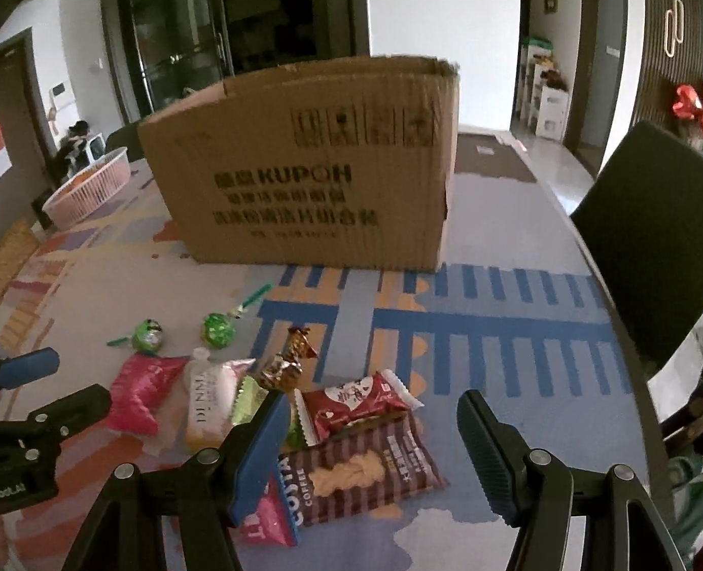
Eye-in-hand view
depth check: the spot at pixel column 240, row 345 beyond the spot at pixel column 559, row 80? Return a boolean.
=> false
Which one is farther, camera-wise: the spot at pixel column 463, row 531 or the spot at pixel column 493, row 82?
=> the spot at pixel column 493, row 82
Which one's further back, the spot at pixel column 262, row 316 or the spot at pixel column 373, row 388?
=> the spot at pixel column 262, row 316
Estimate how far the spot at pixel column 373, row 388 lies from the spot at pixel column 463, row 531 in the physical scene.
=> approximately 9.3 cm
